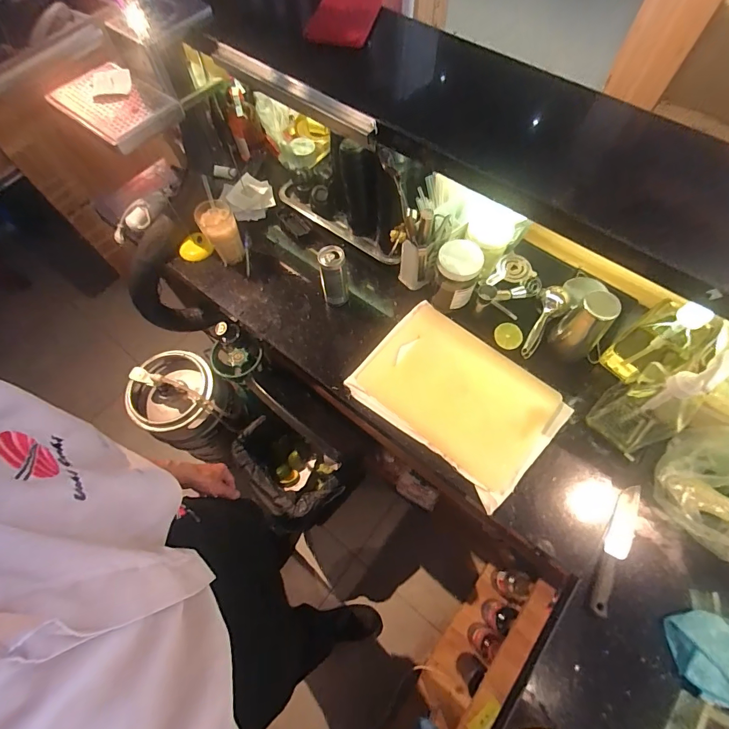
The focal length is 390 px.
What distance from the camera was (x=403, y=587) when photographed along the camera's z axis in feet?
4.27

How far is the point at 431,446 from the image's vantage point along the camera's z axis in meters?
0.76

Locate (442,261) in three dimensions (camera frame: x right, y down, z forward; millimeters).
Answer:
(153, -203, 769)

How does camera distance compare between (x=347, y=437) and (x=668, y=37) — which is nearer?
(x=347, y=437)

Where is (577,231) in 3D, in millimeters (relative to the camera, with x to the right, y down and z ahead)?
(319, -198, 582)

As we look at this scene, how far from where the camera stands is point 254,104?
1014 mm

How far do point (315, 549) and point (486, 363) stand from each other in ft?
3.08

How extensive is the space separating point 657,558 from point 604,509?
108mm

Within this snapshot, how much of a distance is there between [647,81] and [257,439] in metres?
2.08

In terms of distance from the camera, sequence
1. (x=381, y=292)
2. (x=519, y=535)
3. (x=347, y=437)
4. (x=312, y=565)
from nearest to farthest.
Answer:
(x=519, y=535) → (x=347, y=437) → (x=381, y=292) → (x=312, y=565)

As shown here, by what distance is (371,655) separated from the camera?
1.24 meters

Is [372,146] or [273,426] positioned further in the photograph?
[273,426]

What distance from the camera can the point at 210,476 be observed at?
2.284 ft

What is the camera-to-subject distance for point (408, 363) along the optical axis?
82.8 centimetres

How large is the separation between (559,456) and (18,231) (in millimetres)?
2137

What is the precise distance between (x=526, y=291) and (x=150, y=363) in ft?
3.31

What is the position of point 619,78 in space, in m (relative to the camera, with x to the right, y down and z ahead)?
(1.080, -1.212, 1.654)

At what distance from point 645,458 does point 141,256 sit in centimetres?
121.7

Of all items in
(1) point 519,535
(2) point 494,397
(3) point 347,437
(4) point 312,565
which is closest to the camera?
(1) point 519,535

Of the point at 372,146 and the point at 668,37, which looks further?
the point at 668,37

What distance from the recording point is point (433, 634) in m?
1.23

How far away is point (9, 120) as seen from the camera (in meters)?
1.17

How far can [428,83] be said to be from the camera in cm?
210.6
